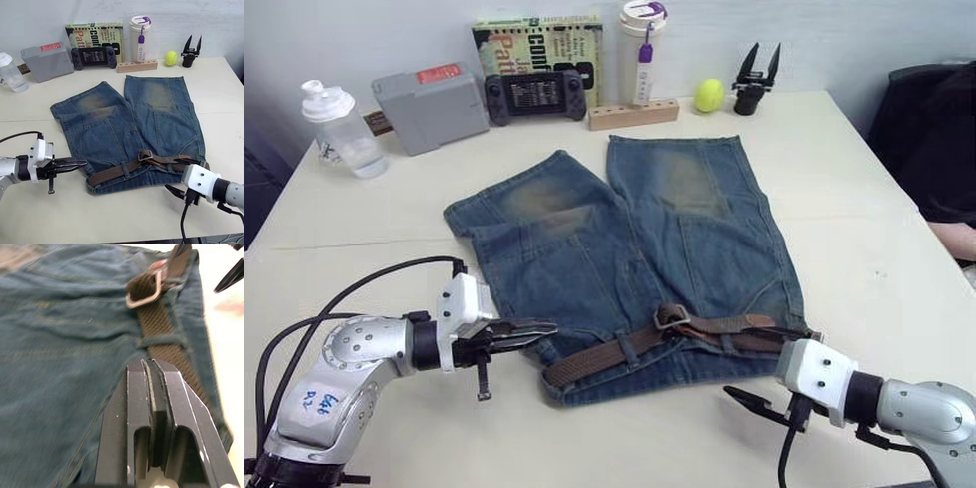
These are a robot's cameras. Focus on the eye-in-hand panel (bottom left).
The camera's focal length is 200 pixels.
**Guess how far the point at column 48, row 289 is from the lens. No need to be exact.**
About 29 cm from the camera.

**Guess how far the point at column 35, row 256 is from the lens. No need to be exact.**
About 36 cm from the camera.

**Guess how far the point at column 102, row 294 is from the lens. No need to be exact.**
About 28 cm from the camera.

**Guess how far the point at column 3, row 268 is from the lens. No need to be exact.**
About 33 cm from the camera.

**Guess how far the point at column 180, row 292 is from the lens. No need to be exact.**
About 28 cm from the camera.

**Guess how far the point at column 164, row 396 is from the lens. No need to be exact.**
About 6 cm from the camera.

**Give the depth of the point at column 141, row 380 relative to the camera. No need to be exact.**
Roughly 7 cm from the viewpoint.

